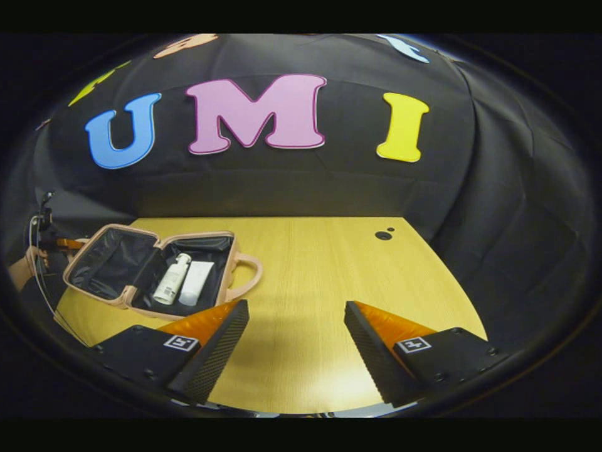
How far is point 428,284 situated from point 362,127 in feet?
1.67

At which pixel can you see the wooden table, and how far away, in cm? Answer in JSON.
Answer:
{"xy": [318, 270], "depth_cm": 46.4}

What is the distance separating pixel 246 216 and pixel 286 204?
14.7cm

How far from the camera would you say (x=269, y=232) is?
23.34 inches

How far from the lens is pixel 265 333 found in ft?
1.01

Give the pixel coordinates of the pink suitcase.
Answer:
[99,285]

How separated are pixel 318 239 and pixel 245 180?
292mm

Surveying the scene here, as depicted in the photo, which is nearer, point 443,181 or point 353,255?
point 353,255

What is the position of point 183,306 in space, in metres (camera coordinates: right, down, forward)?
(-0.251, 0.195, 0.337)

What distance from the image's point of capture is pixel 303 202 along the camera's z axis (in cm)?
63.1

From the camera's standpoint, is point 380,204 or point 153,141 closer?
point 153,141

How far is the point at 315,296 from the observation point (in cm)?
39.4

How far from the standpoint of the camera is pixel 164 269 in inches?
16.33

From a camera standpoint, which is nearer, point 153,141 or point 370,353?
point 370,353

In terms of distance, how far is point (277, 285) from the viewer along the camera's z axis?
0.41 meters

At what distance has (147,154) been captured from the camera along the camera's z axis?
1.427 feet

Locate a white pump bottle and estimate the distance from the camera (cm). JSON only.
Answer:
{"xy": [172, 279], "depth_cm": 38.3}

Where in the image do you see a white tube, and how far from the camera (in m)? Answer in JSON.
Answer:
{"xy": [196, 282], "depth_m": 0.394}

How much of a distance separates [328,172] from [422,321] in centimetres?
50.8

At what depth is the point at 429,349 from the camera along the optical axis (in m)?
0.06

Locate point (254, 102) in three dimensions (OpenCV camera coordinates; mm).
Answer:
(-112, -356, 397)
